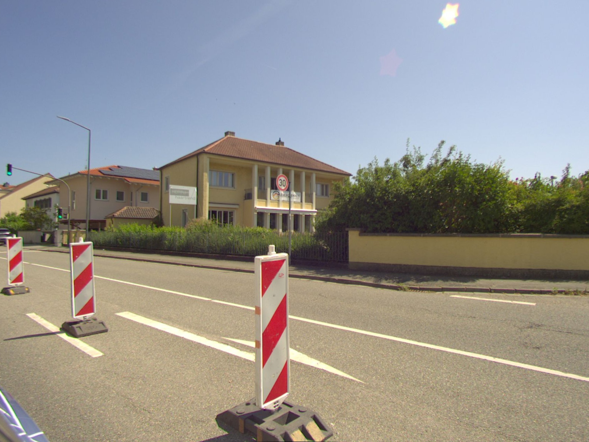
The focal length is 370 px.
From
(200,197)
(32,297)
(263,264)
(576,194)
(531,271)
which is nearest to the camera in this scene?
(32,297)

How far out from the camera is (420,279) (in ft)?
31.9

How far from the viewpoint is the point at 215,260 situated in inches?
665

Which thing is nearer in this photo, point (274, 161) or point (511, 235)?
point (511, 235)

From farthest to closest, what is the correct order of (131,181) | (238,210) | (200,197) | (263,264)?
(131,181)
(238,210)
(200,197)
(263,264)

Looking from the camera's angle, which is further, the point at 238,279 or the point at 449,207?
the point at 449,207

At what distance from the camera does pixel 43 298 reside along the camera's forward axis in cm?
784

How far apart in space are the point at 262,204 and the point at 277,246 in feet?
48.7

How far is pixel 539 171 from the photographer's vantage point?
11.7 metres

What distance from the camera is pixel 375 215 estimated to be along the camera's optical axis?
1169 centimetres

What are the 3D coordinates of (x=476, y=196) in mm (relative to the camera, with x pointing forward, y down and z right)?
(10360, -672, 5171)

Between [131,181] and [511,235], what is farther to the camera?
[131,181]

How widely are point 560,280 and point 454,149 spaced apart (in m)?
4.69

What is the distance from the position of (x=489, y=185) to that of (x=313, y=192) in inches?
915

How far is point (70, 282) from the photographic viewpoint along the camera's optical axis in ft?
33.7

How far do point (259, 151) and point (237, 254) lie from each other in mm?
17267

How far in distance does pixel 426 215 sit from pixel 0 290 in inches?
442

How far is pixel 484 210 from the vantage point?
9.91 meters

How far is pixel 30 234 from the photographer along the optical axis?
39.0 m

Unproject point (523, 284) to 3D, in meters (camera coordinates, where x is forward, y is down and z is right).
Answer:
(8.48, 1.43, 5.31)

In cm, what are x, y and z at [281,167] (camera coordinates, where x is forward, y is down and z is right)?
(3044, -436, -111)

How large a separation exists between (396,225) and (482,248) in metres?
2.49

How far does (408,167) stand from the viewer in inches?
478
